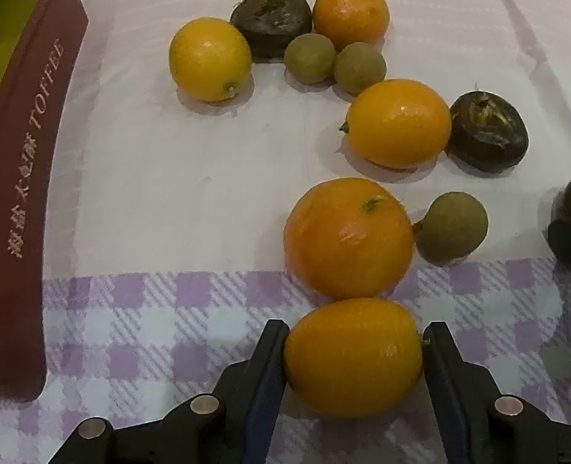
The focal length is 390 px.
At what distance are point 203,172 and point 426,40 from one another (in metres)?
0.140

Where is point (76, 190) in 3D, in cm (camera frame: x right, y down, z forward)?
(-9.6, -1.8, 15.8)

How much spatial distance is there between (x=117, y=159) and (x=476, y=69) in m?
0.187

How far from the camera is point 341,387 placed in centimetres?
9.5

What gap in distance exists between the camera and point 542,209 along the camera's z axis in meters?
0.146

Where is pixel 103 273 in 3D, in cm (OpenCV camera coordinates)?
(-7.3, 1.6, 14.2)

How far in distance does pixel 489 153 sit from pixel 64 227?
183mm

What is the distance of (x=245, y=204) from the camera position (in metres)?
0.151

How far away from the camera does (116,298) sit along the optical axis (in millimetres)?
138

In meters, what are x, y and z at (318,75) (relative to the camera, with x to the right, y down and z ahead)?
(0.013, -0.069, 0.162)

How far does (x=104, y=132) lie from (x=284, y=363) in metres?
0.137

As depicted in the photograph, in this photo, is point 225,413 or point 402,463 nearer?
point 225,413

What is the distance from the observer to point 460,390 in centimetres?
7.7

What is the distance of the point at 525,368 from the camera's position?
0.398 feet

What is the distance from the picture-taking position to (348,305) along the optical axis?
0.104 m

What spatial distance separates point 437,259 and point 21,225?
0.551 feet

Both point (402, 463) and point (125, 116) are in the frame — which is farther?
point (125, 116)

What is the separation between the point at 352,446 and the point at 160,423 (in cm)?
7.2

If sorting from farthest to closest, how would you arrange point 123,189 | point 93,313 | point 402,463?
point 123,189, point 93,313, point 402,463

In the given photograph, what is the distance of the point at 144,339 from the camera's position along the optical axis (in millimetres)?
131

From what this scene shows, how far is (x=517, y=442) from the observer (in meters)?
0.056

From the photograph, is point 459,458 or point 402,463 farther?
point 402,463

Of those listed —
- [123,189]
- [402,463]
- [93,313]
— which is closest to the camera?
[402,463]
